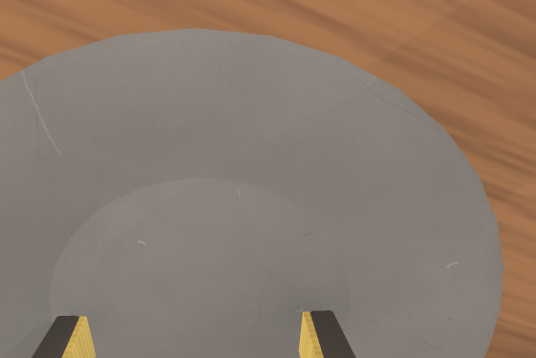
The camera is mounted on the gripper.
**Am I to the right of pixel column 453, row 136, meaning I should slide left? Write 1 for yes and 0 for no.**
0

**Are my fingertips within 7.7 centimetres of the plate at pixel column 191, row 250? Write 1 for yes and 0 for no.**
1

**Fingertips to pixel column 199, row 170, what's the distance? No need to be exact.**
about 6 centimetres

